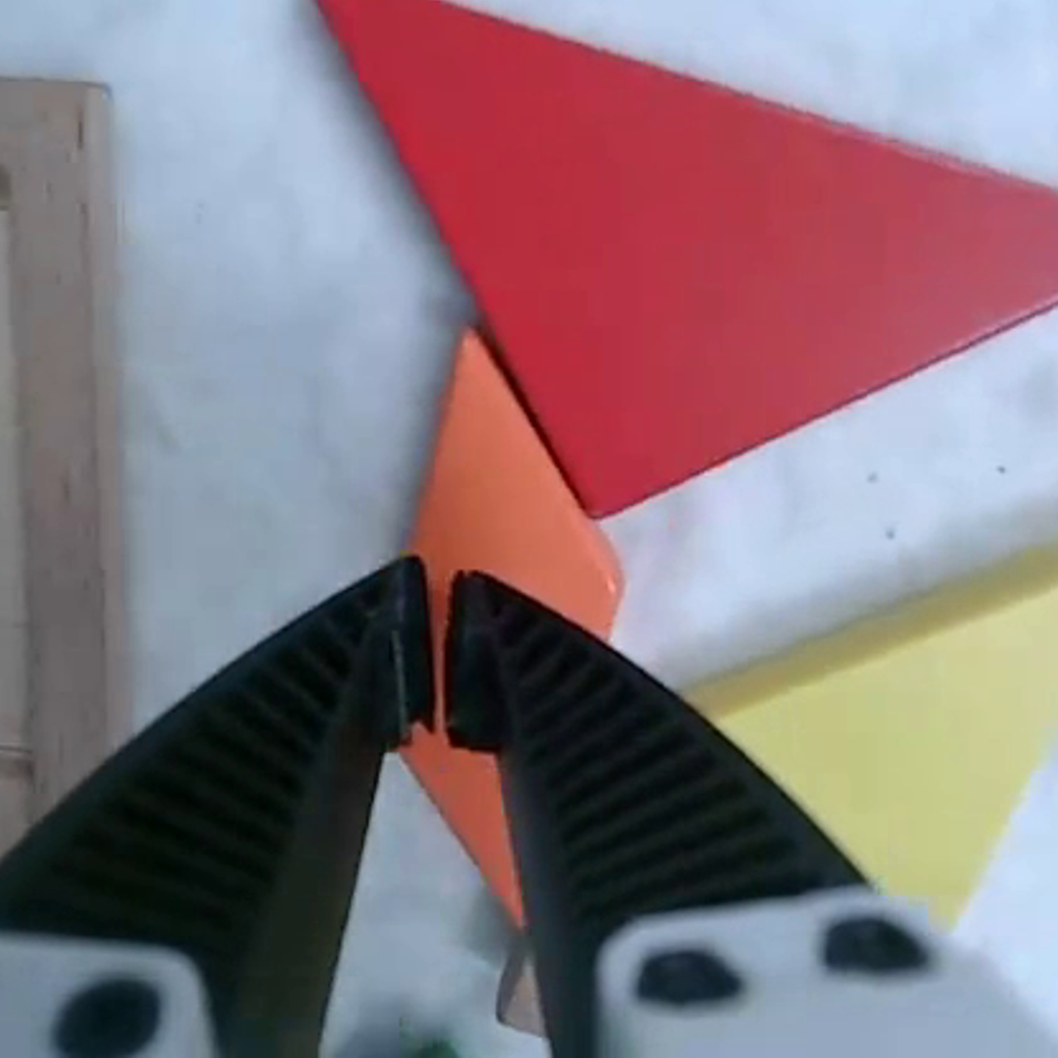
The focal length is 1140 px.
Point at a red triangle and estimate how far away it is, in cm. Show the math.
Location: (703, 263)
Edges: (617, 510), (744, 94)
Size in the image = √((744 - 617)² + (510 - 94)²) = 435 px
True size ≈ 4.5 cm
Depth = focal length · true size / size in the image = 1140 · 4.5 / 435 = 11.8 cm
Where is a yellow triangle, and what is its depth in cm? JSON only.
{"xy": [906, 726], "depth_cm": 13.0}
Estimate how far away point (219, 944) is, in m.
0.08
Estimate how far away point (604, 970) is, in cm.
7.5
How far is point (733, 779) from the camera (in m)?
0.10
